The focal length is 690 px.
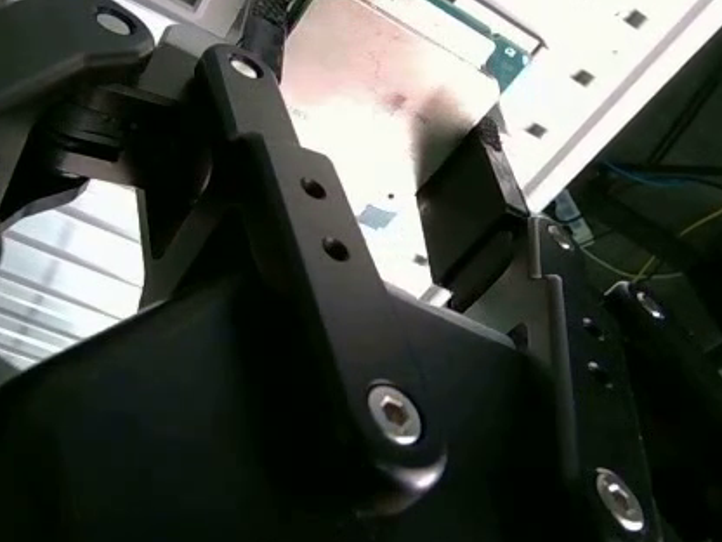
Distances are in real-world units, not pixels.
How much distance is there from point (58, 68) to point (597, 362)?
0.084 meters

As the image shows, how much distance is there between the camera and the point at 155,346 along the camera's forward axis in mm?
70

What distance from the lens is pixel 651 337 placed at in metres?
0.125

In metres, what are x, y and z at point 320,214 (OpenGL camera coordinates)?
(-0.005, 0.007, -0.087)

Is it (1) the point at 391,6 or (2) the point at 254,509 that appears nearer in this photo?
(2) the point at 254,509

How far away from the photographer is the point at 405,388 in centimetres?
7.3

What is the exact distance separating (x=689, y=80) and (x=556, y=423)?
136.2 cm

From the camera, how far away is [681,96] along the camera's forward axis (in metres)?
1.288

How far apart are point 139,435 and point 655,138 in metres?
1.439

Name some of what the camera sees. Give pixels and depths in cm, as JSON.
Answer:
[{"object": "cpu", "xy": [396, 59], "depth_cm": 13.8}]

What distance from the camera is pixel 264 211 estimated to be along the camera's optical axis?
8.5 cm

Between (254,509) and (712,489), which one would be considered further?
(712,489)

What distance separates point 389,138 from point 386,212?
0.066 ft

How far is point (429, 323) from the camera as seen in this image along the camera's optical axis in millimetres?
97

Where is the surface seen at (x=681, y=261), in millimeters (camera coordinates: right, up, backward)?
(699, 24, -1553)

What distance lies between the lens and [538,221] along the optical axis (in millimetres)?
131

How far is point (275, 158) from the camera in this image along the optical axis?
9.0cm

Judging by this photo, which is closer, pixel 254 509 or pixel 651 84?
pixel 254 509
